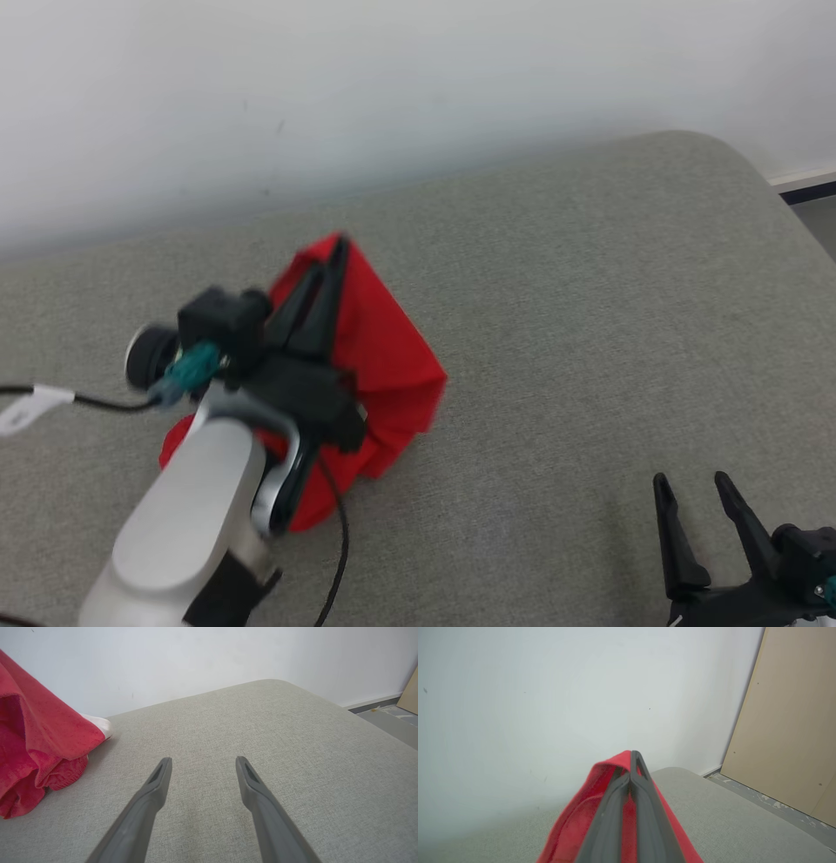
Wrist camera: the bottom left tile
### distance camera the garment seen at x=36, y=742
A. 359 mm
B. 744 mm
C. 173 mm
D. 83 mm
C

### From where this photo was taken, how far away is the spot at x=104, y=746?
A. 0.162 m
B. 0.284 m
B

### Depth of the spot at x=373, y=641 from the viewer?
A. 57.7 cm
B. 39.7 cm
A

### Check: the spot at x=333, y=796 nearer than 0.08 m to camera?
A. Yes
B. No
B

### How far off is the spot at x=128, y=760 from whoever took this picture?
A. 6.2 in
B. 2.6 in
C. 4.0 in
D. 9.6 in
D

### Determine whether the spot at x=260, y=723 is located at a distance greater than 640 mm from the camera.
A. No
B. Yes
A

